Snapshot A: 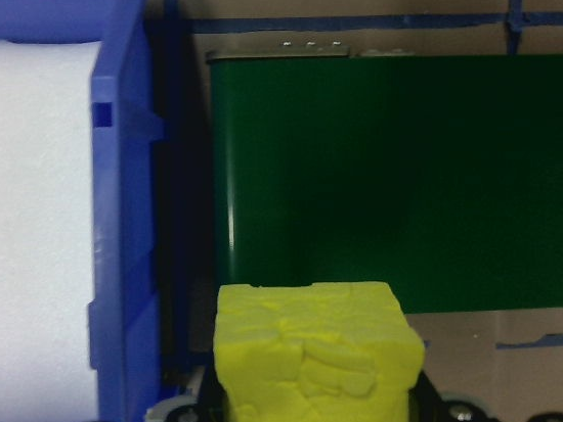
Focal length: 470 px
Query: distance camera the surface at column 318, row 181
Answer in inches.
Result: 10.5
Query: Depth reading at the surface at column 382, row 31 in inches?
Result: 12.8
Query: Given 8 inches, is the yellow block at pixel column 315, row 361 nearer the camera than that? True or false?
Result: True.
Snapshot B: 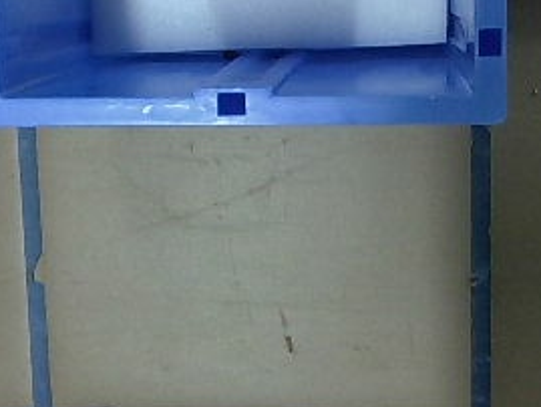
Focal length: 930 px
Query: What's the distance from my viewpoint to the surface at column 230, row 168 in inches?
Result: 19.5
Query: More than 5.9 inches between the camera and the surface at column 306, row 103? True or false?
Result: True.
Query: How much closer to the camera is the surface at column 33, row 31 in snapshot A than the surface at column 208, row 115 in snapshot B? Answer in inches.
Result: 2.6
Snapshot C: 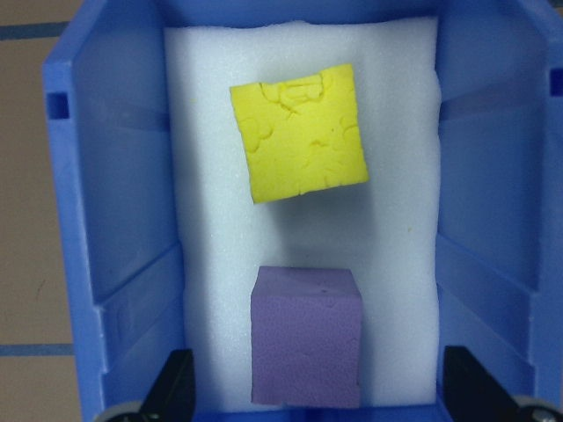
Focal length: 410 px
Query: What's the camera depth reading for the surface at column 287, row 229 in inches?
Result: 10.0
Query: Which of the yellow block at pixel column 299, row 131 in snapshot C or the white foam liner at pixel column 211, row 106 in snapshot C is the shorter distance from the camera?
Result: yellow block
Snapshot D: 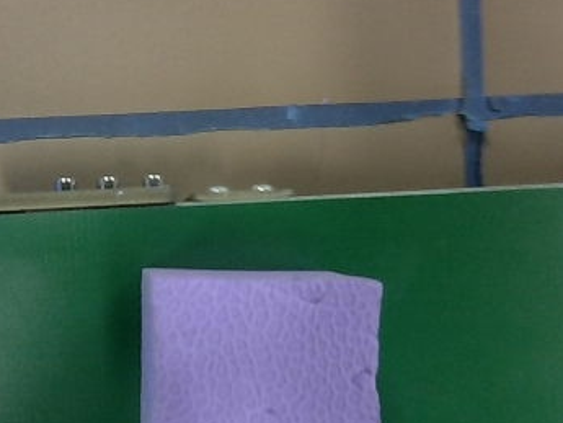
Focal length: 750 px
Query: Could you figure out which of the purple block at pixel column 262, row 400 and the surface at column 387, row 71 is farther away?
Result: surface at column 387, row 71
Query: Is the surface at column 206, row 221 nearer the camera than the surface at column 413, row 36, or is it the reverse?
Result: surface at column 206, row 221
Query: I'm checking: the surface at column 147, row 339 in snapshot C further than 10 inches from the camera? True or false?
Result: False.
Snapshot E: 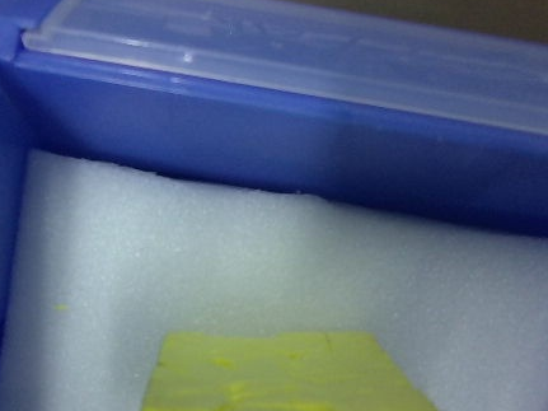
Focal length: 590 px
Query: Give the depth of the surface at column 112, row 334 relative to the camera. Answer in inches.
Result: 7.2
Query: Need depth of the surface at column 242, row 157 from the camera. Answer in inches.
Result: 6.8
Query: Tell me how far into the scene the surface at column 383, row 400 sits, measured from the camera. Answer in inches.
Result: 5.4
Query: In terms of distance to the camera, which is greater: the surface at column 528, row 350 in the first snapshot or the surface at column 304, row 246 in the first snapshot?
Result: surface at column 528, row 350 in the first snapshot
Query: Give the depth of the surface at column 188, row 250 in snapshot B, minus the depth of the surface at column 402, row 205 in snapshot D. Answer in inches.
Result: 10.5
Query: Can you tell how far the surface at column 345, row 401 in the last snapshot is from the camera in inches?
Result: 5.3
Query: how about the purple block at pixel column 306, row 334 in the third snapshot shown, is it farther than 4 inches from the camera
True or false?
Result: True.
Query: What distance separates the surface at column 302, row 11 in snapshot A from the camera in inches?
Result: 12.7
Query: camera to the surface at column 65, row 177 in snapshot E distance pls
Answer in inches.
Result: 7.1
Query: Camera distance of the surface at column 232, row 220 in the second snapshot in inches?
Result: 19.8
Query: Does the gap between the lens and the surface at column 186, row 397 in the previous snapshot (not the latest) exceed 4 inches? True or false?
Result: True.
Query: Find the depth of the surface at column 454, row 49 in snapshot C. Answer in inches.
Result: 8.7
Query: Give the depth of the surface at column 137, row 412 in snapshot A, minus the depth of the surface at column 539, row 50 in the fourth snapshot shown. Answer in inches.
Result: -3.5
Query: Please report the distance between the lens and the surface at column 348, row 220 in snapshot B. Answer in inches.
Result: 19.4
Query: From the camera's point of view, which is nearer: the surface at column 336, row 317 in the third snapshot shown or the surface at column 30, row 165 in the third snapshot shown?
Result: surface at column 336, row 317 in the third snapshot shown
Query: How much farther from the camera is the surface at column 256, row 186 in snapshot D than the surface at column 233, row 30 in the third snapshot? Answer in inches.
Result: 2.6
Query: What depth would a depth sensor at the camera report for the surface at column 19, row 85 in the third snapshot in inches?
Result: 10.6
